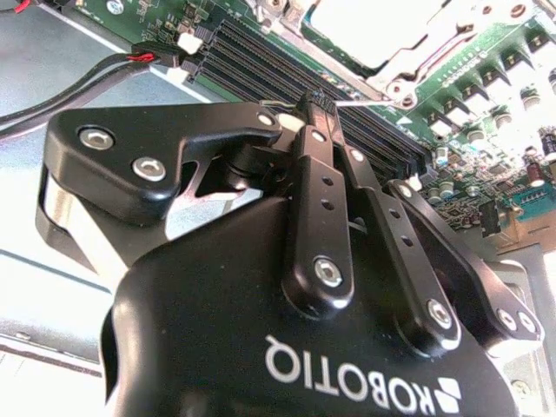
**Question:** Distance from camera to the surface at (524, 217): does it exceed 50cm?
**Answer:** Nope

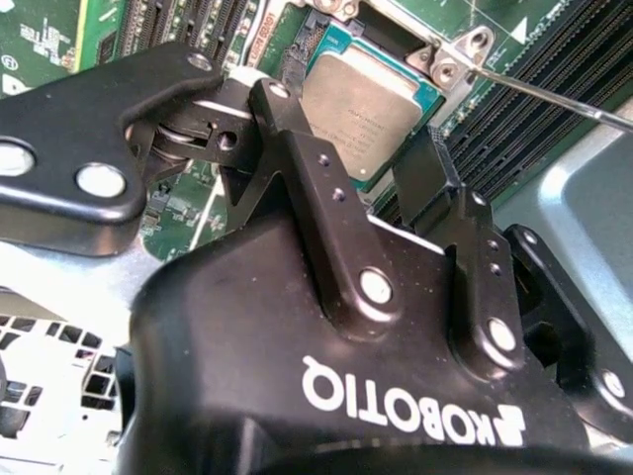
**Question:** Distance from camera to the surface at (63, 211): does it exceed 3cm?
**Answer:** Yep

